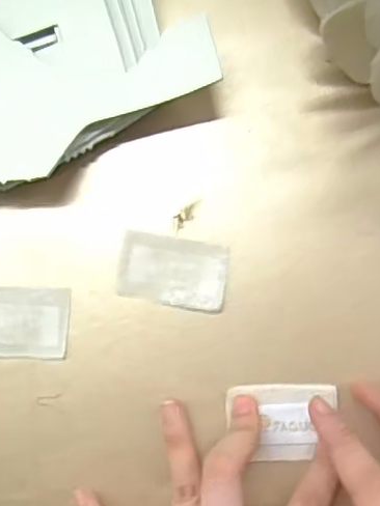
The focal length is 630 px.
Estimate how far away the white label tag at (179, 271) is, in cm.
32.0
